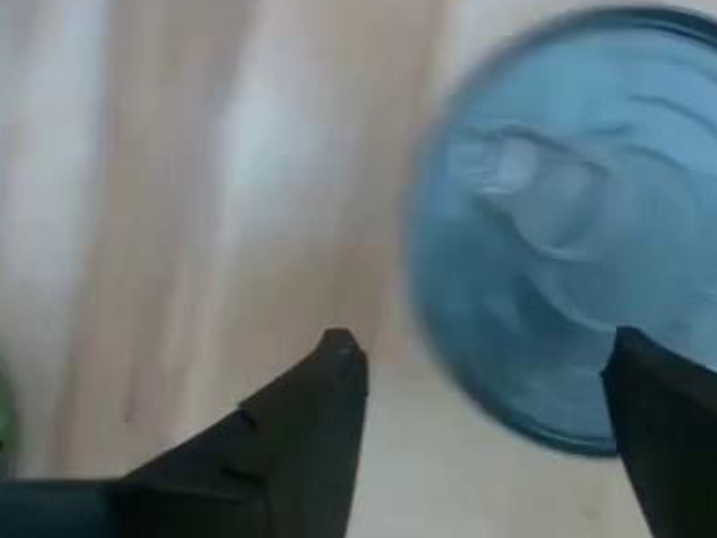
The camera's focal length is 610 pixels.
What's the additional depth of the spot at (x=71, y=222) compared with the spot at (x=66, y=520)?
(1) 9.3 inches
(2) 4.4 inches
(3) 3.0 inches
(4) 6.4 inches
(2) 4.4 inches
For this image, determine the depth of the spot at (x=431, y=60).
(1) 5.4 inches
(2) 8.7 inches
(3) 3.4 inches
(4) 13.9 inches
(1) 5.4 inches
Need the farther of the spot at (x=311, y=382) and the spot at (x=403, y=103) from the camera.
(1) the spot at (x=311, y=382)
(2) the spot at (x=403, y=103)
(2) the spot at (x=403, y=103)
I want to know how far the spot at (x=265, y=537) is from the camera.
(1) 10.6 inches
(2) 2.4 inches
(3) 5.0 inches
(2) 2.4 inches
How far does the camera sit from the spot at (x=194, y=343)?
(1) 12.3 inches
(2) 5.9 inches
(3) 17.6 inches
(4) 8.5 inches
(2) 5.9 inches
